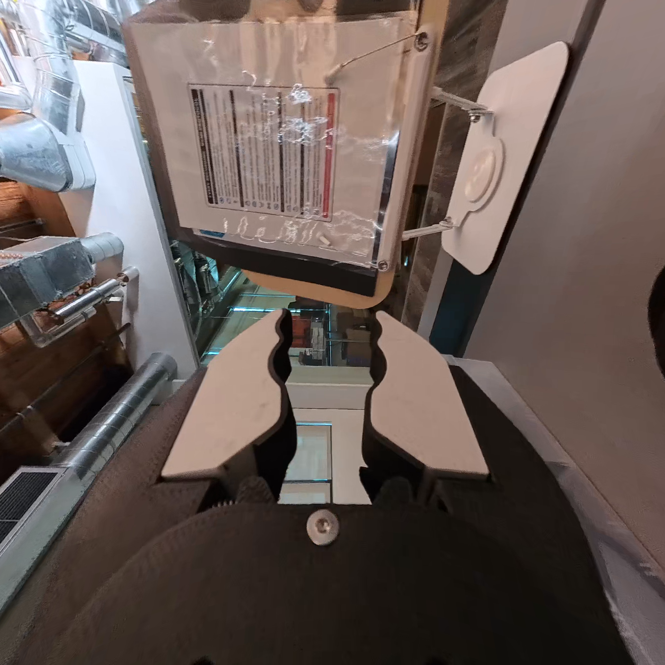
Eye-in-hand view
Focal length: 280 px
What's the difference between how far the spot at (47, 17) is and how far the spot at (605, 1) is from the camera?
I'd say 146.1 centimetres.
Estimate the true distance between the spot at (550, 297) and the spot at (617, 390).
Around 9.6 centimetres.
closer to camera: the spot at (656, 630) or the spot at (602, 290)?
I'd say the spot at (656, 630).
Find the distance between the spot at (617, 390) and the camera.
The camera is 19.9 centimetres from the spot at (617, 390).
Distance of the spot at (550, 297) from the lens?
Around 26.0 centimetres.
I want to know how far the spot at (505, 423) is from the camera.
Close to 7.5 centimetres.
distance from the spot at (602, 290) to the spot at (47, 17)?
I get 305.7 centimetres.
